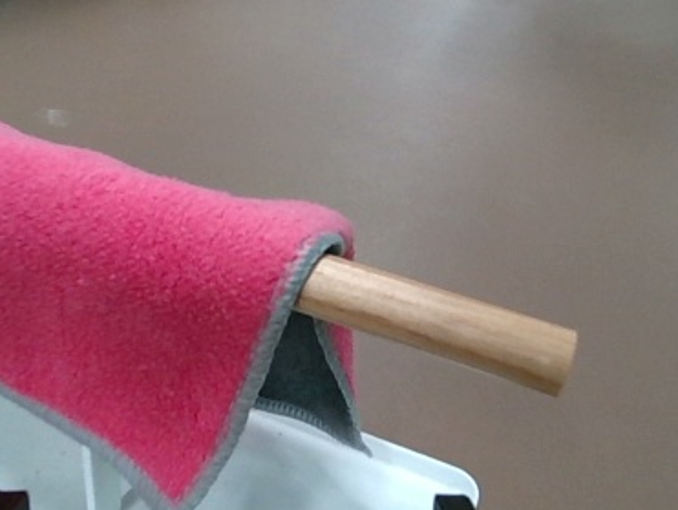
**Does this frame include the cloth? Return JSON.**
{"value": true}

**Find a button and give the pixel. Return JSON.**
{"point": null}

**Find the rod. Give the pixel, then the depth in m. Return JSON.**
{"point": [437, 322], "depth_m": 0.15}

